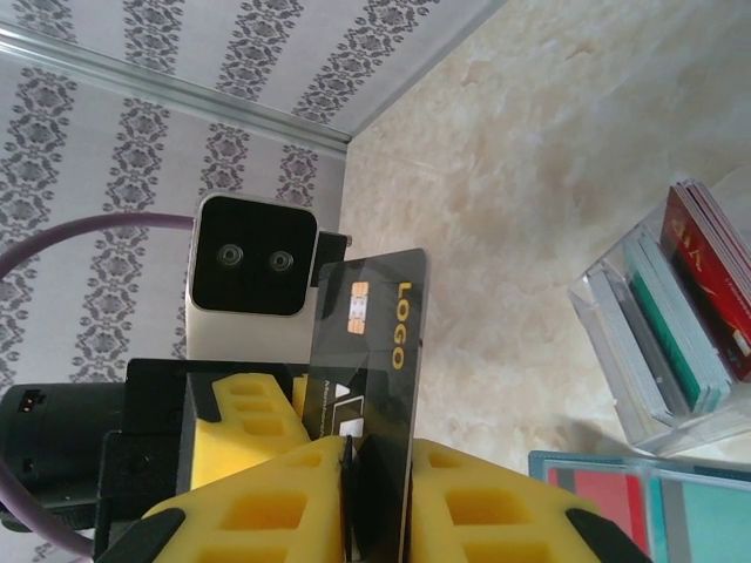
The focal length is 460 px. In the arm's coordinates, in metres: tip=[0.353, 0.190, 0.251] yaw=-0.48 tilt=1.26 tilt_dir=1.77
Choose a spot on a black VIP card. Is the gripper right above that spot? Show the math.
Black VIP card: at (360, 395)
Where the gripper would land: (378, 460)
Gap right in the picture ≈ 0.004 m
Gap up in the picture ≈ 0.012 m
Picture right, in the arm's axes = (cos(yaw), sin(yaw)) = (cos(-0.48), sin(-0.48)) = (0.887, -0.462)
Picture up, in the arm's axes = (-sin(yaw), cos(yaw)) = (0.462, 0.887)
Move = gap right * picture right + gap up * picture up = 0.004 * (0.887, -0.462) + 0.012 * (0.462, 0.887) = (0.009, 0.009) m
Target = tip + move = (0.353, 0.190) + (0.009, 0.009) = (0.362, 0.199) m
Length of the move = sqrt(0.009^2 + 0.009^2) = 0.013 m
Lined up (within 0.02 m)? 0.013 < 0.02, so yes
